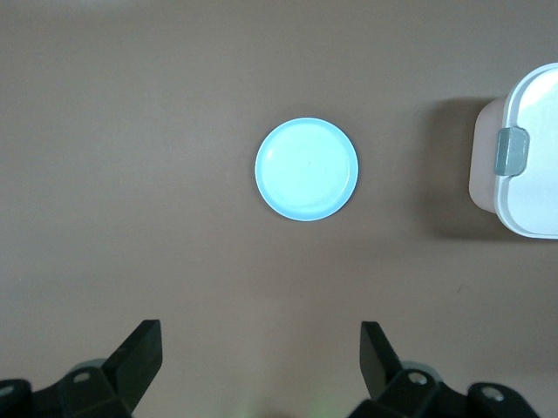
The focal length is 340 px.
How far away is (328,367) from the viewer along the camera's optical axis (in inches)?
26.96

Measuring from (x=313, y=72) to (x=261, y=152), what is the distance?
171 mm

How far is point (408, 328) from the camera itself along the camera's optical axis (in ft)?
2.18

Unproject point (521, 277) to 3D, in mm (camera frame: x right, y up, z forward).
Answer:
(458, -123, 639)

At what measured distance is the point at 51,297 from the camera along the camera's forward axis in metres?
0.69

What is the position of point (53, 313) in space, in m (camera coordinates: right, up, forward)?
(-0.474, -0.210, 0.696)

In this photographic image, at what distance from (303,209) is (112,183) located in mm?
373

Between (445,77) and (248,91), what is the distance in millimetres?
350

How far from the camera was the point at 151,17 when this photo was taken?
602 mm

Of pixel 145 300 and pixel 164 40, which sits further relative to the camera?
pixel 145 300

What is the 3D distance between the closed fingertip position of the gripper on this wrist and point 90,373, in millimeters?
77

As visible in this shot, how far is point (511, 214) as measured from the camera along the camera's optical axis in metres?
0.47

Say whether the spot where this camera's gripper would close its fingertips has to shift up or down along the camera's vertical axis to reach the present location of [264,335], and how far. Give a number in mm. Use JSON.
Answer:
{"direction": "down", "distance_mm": 186}

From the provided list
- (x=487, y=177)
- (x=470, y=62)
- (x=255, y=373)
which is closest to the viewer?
(x=487, y=177)

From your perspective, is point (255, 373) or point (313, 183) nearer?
point (313, 183)

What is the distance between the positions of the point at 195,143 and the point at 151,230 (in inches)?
7.55

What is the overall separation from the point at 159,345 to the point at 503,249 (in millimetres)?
676

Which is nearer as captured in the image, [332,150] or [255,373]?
[332,150]

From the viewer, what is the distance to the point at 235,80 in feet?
2.01

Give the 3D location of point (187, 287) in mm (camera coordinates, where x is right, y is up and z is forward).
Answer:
(-187, -150, 674)

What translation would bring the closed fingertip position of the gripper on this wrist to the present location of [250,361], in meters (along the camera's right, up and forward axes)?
(-0.053, -0.244, 0.526)

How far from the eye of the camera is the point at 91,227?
2.181 ft

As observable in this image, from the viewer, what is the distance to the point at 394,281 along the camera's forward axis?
0.65 meters

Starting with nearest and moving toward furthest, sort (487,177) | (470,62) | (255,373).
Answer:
(487,177) < (470,62) < (255,373)

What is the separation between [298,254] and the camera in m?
0.65

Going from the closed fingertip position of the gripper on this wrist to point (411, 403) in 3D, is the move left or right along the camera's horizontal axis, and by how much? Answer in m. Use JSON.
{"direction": "right", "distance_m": 0.046}

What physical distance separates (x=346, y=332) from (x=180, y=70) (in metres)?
0.59
